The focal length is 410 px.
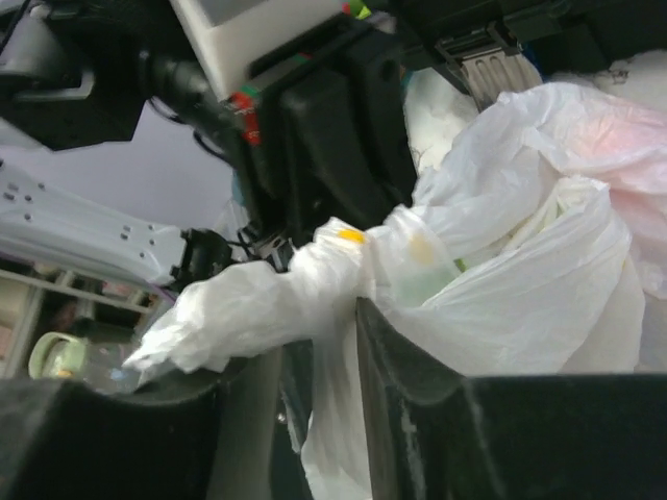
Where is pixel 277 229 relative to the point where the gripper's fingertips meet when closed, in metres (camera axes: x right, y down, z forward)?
(-0.022, -0.031, 0.050)

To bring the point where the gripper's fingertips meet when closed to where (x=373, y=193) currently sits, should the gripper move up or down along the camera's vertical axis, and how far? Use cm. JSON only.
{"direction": "up", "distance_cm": 4.3}

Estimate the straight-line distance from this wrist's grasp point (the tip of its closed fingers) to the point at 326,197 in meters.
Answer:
0.05

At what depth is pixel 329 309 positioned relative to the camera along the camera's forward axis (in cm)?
12.3

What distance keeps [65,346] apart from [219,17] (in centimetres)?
82.9

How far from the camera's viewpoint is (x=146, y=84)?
20.1 cm

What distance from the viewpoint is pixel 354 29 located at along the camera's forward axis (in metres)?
0.15

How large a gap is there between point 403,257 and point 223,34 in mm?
92

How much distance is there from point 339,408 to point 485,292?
6.4 centimetres

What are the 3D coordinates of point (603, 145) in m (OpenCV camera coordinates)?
(0.128, -0.051, 0.194)

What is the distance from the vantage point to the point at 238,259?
62.3 centimetres

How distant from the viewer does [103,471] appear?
0.04m

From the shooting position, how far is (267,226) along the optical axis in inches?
7.61

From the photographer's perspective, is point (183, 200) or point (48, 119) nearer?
point (48, 119)

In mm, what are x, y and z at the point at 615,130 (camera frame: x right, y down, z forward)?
(135, -59, 196)

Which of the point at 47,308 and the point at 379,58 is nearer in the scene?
the point at 379,58

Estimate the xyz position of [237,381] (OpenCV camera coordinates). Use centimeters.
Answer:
(-1.8, 2.4, 7.6)

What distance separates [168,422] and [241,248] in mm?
613

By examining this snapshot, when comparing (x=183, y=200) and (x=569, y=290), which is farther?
(x=183, y=200)

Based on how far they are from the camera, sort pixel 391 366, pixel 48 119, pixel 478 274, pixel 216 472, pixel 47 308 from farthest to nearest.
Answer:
1. pixel 47 308
2. pixel 48 119
3. pixel 478 274
4. pixel 391 366
5. pixel 216 472

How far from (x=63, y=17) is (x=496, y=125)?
0.660 feet

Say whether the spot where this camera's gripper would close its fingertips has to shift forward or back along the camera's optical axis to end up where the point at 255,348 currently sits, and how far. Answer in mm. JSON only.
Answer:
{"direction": "back", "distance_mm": 53}

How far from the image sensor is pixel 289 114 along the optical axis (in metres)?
0.13

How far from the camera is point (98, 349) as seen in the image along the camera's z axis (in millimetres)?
764

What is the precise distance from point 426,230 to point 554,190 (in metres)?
0.07

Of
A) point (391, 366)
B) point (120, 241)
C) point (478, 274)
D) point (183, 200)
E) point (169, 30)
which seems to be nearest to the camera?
point (391, 366)

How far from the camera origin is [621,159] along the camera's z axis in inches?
7.38
